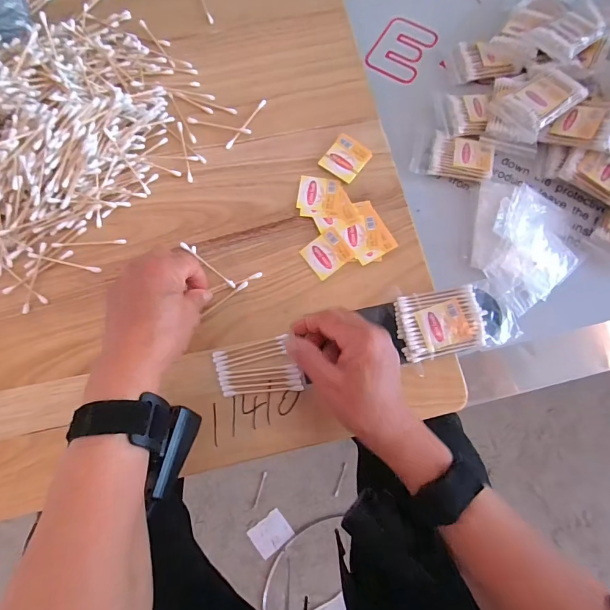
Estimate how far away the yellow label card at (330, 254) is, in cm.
38.7
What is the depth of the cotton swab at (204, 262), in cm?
37.9
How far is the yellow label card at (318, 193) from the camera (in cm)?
40.4
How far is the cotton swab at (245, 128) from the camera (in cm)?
42.1
